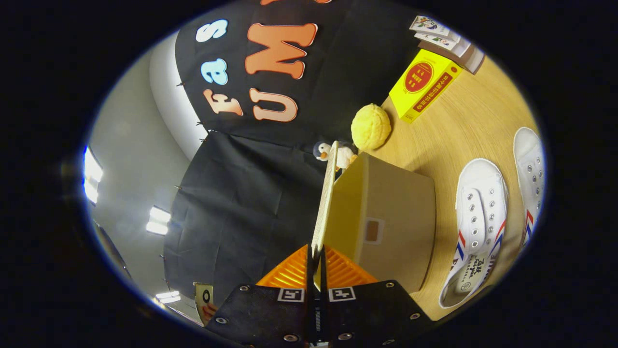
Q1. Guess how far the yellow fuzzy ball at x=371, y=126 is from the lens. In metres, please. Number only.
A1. 0.436

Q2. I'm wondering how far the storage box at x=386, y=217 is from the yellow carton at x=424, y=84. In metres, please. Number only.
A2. 0.371

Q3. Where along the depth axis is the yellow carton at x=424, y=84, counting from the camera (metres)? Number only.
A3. 0.241

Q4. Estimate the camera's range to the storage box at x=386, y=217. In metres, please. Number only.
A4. 0.182

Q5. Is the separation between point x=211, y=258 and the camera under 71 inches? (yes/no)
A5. Yes

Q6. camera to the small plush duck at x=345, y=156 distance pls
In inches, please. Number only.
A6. 27.9

